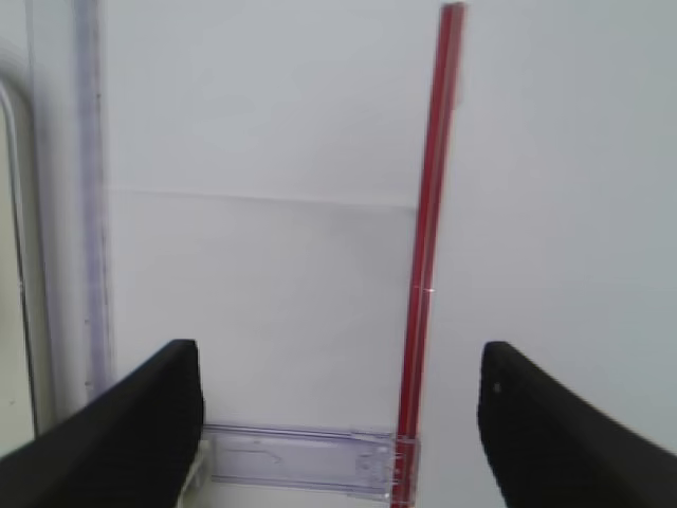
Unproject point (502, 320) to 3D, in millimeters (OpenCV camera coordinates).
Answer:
(80, 41, 258)

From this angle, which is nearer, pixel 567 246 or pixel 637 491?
pixel 637 491

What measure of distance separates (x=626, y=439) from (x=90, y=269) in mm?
251

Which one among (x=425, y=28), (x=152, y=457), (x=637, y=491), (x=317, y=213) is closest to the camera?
(x=637, y=491)

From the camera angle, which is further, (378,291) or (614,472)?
(378,291)

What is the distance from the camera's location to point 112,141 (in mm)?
248

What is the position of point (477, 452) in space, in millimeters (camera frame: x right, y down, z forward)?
(72, 114, 276)

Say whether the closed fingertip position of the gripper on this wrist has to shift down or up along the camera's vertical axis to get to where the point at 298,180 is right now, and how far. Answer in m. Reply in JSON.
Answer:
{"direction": "up", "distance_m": 0.061}

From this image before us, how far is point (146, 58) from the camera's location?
9.36 inches

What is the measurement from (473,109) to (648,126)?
0.08m

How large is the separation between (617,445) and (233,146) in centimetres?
20.6

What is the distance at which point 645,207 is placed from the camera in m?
0.24

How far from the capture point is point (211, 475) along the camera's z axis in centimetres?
28.8

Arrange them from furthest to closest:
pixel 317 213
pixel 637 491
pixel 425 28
pixel 317 213 → pixel 425 28 → pixel 637 491

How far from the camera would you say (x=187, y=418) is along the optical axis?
109 mm

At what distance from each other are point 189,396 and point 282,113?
0.520ft

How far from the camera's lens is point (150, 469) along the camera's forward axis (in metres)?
0.09

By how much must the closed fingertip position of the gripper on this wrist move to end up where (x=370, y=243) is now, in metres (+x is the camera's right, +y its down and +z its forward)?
(0.015, -0.030, 0.133)

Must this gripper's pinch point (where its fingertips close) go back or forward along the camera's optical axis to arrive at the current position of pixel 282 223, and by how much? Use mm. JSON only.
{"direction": "forward", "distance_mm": 133}

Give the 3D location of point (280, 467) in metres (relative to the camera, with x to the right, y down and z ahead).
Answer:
(-0.033, 0.125, 0.284)

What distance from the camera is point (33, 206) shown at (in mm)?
249

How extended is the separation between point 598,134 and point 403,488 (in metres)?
0.21

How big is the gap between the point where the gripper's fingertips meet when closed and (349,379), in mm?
156

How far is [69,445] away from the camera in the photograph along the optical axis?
0.249 ft

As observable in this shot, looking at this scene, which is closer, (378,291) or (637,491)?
(637,491)

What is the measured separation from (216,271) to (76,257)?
0.07 metres

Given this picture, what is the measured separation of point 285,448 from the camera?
281 millimetres
